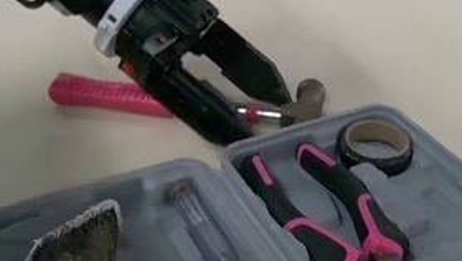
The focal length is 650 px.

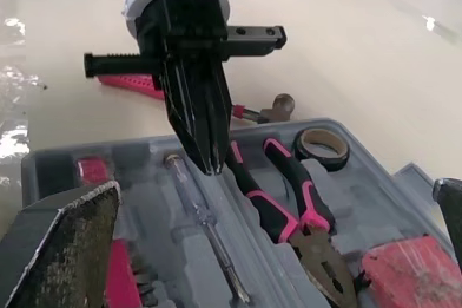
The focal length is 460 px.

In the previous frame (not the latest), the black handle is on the right.
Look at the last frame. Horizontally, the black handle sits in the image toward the right.
